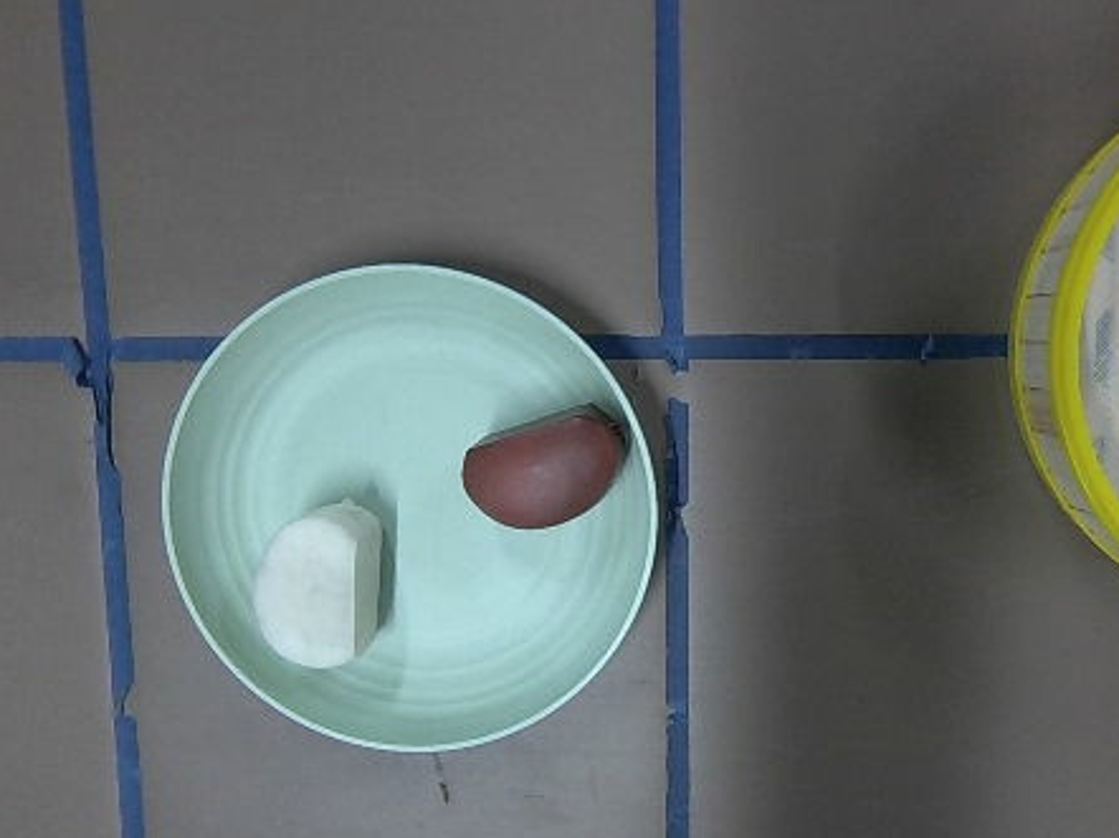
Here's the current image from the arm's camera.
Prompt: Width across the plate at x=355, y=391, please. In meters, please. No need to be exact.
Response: Just about 0.20 m.

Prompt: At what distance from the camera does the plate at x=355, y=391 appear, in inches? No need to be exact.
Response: That's 19 in.

